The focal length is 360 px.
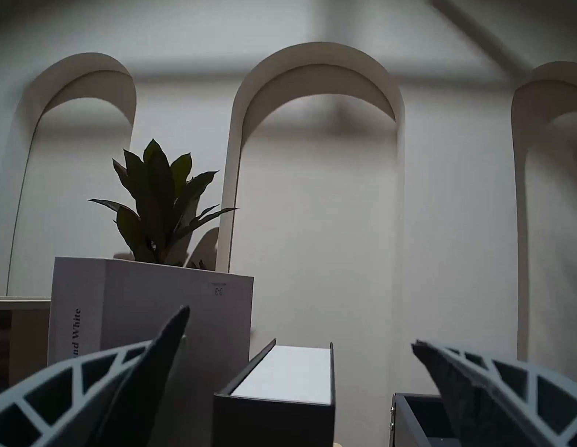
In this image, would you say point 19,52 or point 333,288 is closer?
point 333,288

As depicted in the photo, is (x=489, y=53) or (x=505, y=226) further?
(x=489, y=53)

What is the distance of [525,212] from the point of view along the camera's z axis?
5.318ft

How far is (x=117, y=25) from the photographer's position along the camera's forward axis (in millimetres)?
1871

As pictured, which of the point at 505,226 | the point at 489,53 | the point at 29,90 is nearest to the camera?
the point at 505,226

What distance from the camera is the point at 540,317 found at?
1512 mm

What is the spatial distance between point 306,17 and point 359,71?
1.244 feet

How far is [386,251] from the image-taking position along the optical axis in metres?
1.65

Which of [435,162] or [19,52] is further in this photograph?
[19,52]

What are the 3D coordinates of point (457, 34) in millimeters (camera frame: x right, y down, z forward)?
(815, -929, 1638)

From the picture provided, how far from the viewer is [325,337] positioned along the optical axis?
5.291ft

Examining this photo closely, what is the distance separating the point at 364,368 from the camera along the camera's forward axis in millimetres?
1555

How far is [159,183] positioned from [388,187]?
3.396 feet

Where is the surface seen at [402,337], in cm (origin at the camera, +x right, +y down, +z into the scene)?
(45.9, 46.2, 139.5)

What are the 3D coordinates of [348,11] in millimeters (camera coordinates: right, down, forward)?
(291, -1061, 1726)

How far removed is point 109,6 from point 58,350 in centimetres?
235.7

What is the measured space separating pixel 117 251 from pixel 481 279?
1.62 m

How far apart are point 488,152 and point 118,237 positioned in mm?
1815

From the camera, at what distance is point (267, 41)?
1.74m

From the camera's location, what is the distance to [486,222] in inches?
56.89

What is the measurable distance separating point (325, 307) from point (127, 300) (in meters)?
1.53

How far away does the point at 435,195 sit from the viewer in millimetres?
1494

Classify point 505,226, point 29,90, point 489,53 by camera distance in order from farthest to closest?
point 29,90, point 489,53, point 505,226
